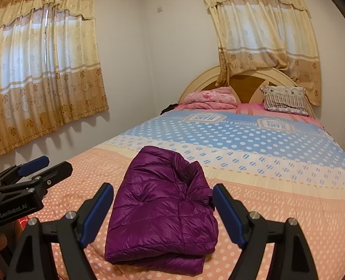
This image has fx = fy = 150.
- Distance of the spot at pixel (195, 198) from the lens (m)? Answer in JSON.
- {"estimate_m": 0.30}
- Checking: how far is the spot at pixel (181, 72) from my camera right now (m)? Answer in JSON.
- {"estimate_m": 2.08}
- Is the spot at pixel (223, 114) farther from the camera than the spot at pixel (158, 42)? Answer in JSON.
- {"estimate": false}
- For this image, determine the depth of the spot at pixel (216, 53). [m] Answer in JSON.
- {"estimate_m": 1.70}
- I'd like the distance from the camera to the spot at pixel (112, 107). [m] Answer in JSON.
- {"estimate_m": 1.85}
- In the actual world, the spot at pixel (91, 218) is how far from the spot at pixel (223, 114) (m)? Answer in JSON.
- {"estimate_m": 1.30}
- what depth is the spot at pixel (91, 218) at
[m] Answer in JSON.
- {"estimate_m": 0.07}
